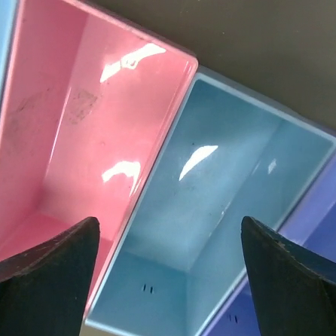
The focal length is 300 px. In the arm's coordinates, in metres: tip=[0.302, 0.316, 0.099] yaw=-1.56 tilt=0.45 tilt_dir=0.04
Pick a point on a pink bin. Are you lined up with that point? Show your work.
Pink bin: at (64, 136)
Spot straight below the gripper: (172, 165)
Error right in the image ~ -0.080 m
Error up in the image ~ 0.021 m
Image right, in the arm's axes = (cos(yaw), sin(yaw)) = (cos(-1.56), sin(-1.56)) = (0.011, -1.000)
Image up, in the arm's axes = (-sin(yaw), cos(yaw)) = (1.000, 0.011)
Move = error right * image right + error up * image up = -0.080 * (0.011, -1.000) + 0.021 * (1.000, 0.011) = (0.020, 0.080) m
Target = tip + move = (0.302, 0.316) + (0.020, 0.080) = (0.322, 0.396) m
Distance to move = sqrt(0.020**2 + 0.080**2) = 0.082 m
Lined up (within 0.02 m)? 0.082 >= 0.02, so no
